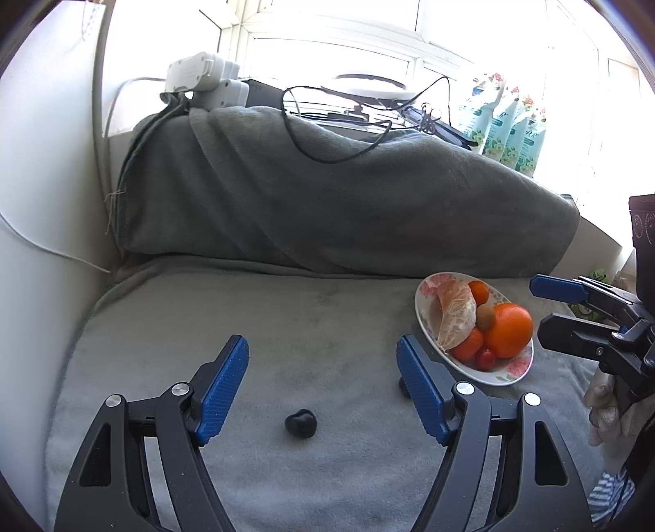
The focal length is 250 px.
**Which is nearer to us in this shot, the small dark fruit at pixel (301,423) or the spot at pixel (401,116)?**
small dark fruit at pixel (301,423)

**what's the real distance the spot at pixel (401,116) to the small dark fruit at pixel (301,423)
Answer in mm. Just the number.**
504

**what's the real distance the spot at pixel (302,237) to the grey blanket at pixel (327,311)
Answer in mm. Just the number.**
92

**Give me the depth of the grey blanket at pixel (327,311). Answer in mm. Just the number.**
285

**Depth of the spot at pixel (164,263) from the viewer in mm? Just the number.**
289

**Which is more close to camera, the spot at pixel (384,279) or the spot at pixel (357,357)?**
spot at pixel (357,357)

**Tell me the distance from the viewpoint to the spot at pixel (302,237). Answer in mm. Just the number.**
300

**What's the camera depth reading for the spot at pixel (500,390) in mm? Just the number.**
209

